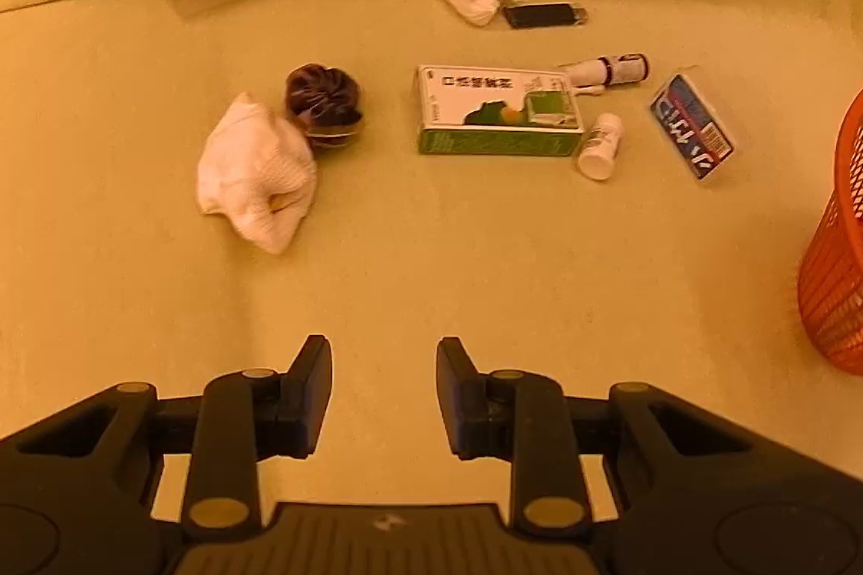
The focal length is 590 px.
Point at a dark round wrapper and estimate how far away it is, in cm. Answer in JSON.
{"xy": [324, 100], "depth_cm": 36.9}
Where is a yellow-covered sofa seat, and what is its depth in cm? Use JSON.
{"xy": [479, 261], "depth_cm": 36.8}
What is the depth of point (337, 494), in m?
0.301
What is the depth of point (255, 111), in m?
0.362
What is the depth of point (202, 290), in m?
0.343
